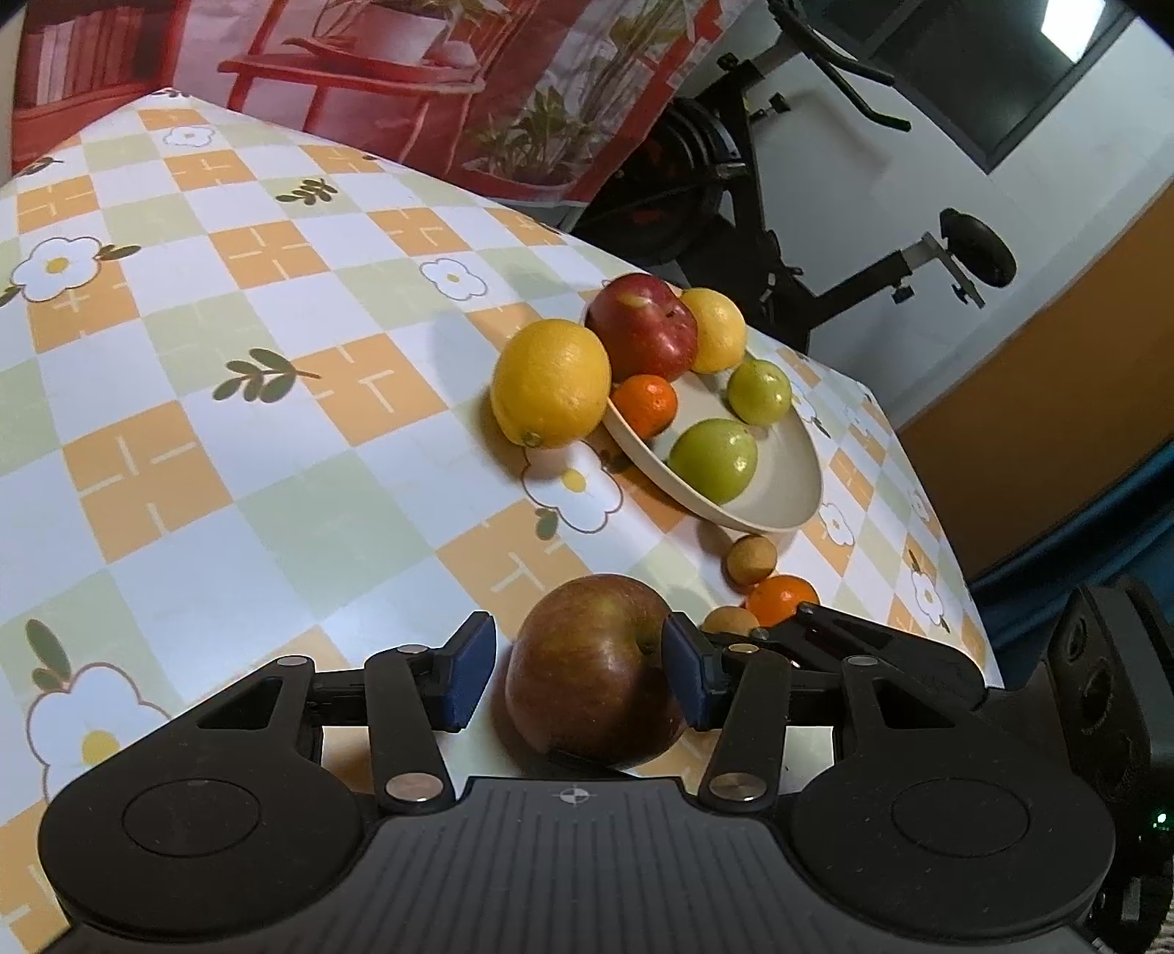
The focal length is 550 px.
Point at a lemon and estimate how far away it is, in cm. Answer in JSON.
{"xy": [552, 376], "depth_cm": 22.7}
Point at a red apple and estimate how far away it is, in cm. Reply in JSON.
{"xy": [646, 329], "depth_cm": 28.3}
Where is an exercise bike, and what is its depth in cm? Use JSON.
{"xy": [654, 213], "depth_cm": 124.5}
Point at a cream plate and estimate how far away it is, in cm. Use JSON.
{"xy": [784, 494], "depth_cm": 34.8}
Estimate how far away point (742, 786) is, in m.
0.062
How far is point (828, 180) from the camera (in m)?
1.186
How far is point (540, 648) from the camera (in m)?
0.152
